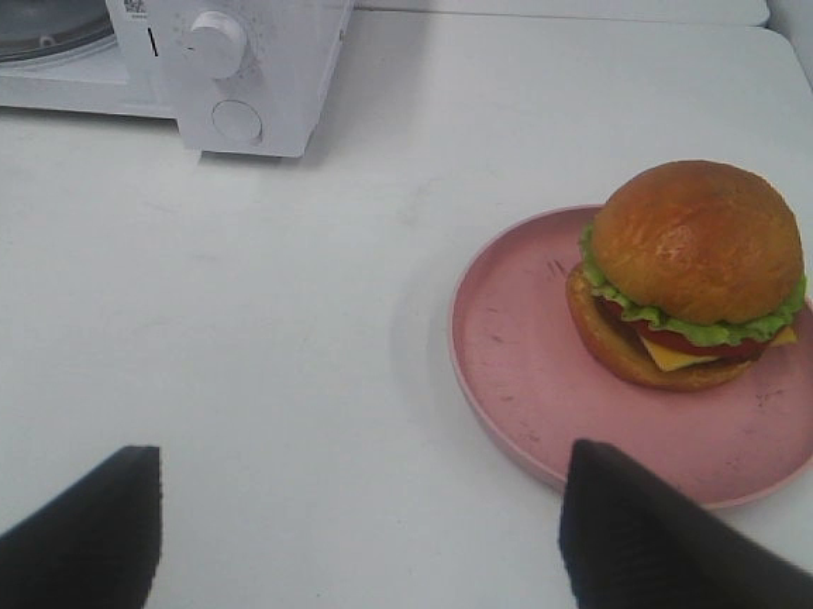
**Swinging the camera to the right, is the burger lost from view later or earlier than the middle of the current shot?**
later

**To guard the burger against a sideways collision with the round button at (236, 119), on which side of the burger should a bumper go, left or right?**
left

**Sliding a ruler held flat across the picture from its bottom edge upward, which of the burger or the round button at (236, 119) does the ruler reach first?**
the burger

